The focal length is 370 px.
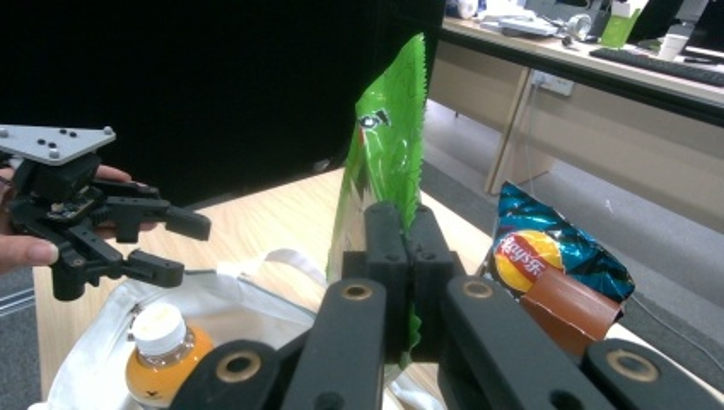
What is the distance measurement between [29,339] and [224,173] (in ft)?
2.55

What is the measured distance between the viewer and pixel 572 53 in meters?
1.41

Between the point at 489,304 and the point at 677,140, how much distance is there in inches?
63.36

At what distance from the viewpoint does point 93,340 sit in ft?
1.05

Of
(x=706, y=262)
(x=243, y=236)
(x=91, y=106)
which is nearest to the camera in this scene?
(x=243, y=236)

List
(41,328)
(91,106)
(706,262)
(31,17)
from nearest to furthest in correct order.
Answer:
(41,328) < (31,17) < (91,106) < (706,262)

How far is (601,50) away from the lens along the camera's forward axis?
143.2cm

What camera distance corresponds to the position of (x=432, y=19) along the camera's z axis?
129.8 cm

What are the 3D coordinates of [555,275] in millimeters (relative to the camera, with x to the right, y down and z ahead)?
(144, 50, 272)

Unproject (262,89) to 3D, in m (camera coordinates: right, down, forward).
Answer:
(-0.367, -0.437, 1.371)

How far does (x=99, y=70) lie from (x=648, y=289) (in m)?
2.05

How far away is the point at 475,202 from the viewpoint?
1837 mm

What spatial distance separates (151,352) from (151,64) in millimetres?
1109

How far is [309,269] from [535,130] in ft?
4.97

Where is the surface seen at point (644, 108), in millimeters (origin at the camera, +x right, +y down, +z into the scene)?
(1001, -350, 1298)

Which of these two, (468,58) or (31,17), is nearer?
(31,17)

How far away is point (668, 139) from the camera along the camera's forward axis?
1273 mm

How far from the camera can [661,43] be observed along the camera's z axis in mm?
1522

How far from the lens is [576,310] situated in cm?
24.7

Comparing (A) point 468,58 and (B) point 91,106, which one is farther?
(A) point 468,58

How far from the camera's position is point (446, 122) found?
265.0 cm

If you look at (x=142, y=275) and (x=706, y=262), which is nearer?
(x=142, y=275)

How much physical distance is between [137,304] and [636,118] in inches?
63.17
